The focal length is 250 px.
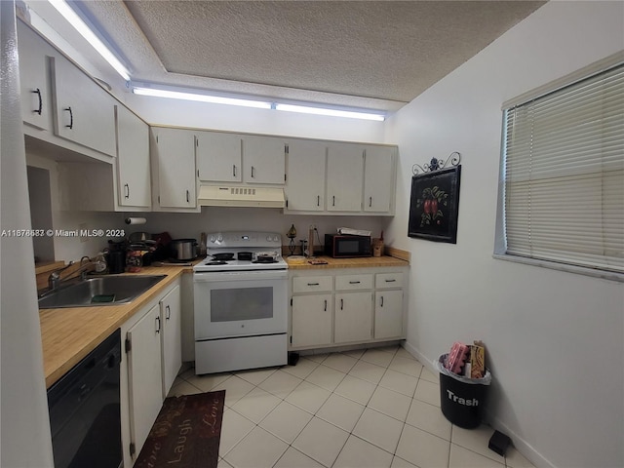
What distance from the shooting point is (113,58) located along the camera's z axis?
6.40 ft

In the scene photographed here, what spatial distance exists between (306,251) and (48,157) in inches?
88.6

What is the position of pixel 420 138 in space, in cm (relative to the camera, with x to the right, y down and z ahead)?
(109, -95, 248)

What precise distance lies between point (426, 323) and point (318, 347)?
1.09 m

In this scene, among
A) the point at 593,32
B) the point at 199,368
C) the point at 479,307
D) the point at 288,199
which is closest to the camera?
the point at 593,32

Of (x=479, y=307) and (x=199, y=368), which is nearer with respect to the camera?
(x=479, y=307)

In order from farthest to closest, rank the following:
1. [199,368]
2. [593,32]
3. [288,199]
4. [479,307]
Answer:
[288,199] → [199,368] → [479,307] → [593,32]

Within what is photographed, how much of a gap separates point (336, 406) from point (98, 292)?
1968 millimetres

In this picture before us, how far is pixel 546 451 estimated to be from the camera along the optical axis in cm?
139

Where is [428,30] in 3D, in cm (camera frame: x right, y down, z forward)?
(77, -134, 163)

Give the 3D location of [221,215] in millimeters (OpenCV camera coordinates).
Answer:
(-1033, -207, 2840)

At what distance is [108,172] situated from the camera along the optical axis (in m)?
1.76

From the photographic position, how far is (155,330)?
1.62m

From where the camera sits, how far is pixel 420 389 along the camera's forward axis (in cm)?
207

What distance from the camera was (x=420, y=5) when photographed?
4.69 feet

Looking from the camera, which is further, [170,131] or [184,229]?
[184,229]

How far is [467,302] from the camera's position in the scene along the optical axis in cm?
193

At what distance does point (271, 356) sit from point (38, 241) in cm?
193

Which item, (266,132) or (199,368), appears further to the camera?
(266,132)

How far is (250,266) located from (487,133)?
212 centimetres

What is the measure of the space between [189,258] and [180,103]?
5.53 feet

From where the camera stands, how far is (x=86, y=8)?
4.90ft

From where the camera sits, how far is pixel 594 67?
3.89ft
